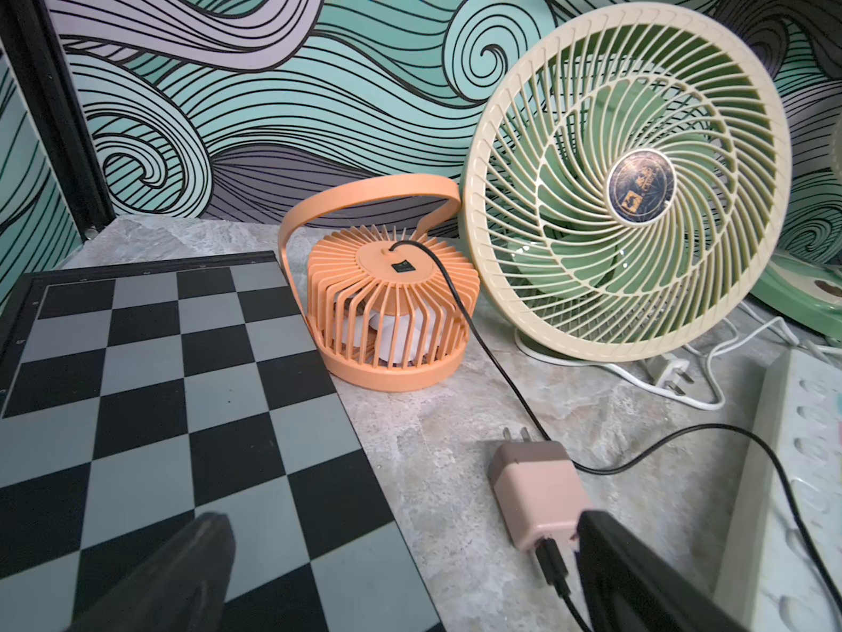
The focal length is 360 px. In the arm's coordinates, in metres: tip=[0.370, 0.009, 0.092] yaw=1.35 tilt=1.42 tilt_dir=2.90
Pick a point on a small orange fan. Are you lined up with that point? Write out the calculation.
Small orange fan: at (382, 316)
Where the gripper would land if it went straight down: (387, 602)
Offset right in the picture ~ -0.009 m
Offset up in the picture ~ 0.131 m
Picture right, in the arm's axes = (cos(yaw), sin(yaw)) = (cos(1.35), sin(1.35)) = (0.219, 0.976)
Picture up, in the arm's axes = (-sin(yaw), cos(yaw)) = (-0.976, 0.219)
Move = offset right * picture right + offset up * picture up = -0.009 * (0.219, 0.976) + 0.131 * (-0.976, 0.219) = (-0.130, 0.020) m
New position = tip + move = (0.370, 0.009) + (-0.130, 0.020) = (0.240, 0.029) m
Length of the move = sqrt((-0.130)**2 + 0.020**2) = 0.132 m
Lined up (within 0.02 m)? 0.132 >= 0.02, so no
